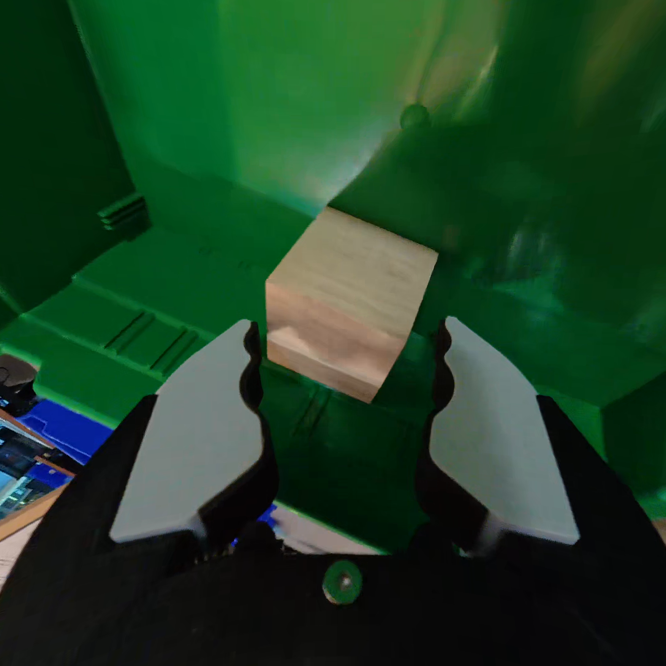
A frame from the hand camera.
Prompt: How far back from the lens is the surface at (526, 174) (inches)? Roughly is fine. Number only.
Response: 4

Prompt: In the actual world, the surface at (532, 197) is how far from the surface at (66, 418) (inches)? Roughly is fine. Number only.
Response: 18

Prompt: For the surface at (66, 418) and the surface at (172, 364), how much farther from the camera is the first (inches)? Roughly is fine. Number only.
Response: 9

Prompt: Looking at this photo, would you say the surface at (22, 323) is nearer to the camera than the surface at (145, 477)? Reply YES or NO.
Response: NO

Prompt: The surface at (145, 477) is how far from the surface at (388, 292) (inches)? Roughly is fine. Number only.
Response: 3

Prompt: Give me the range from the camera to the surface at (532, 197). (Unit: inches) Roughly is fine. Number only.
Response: 4

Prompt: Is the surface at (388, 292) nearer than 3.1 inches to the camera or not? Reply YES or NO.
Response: NO

